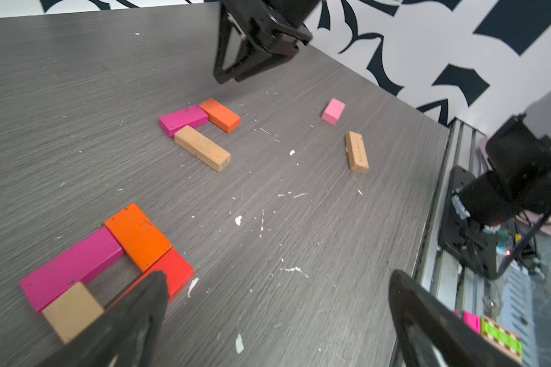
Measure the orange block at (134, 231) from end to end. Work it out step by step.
Actual size ≈ 5.9 cm
Opposite edges: (118, 212), (158, 259)
Size in the image = √((158 − 118)² + (259 − 212)²) = 62 px
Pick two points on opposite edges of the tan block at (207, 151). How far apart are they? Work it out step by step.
Actual size ≈ 7.8 cm
Opposite edges: (178, 131), (226, 164)
Size in the image = √((226 − 178)² + (164 − 131)²) = 58 px
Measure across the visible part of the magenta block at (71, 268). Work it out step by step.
Actual size ≈ 2.7 cm
Opposite edges: (62, 254), (79, 281)
Size in the image = √((79 − 62)² + (281 − 254)²) = 32 px
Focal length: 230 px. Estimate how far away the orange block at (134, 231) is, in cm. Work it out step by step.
Depth = focal length × actual size ÷ size in the image = 230 × 5.9 ÷ 62 = 21.9 cm
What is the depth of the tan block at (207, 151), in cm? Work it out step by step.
Depth = focal length × actual size ÷ size in the image = 230 × 7.8 ÷ 58 = 30.9 cm
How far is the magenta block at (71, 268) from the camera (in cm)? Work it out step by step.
Depth = focal length × actual size ÷ size in the image = 230 × 2.7 ÷ 32 = 19.4 cm
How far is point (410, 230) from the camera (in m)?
0.318
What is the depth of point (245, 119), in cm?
38.1
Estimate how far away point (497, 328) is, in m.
0.219
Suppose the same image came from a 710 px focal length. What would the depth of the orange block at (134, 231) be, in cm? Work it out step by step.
Depth = focal length × actual size ÷ size in the image = 710 × 5.9 ÷ 62 = 67.6 cm
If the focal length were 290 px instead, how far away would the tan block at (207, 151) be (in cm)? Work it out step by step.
Depth = focal length × actual size ÷ size in the image = 290 × 7.8 ÷ 58 = 39.0 cm
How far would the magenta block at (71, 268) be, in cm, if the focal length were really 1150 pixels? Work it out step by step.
Depth = focal length × actual size ÷ size in the image = 1150 × 2.7 ÷ 32 = 97.0 cm
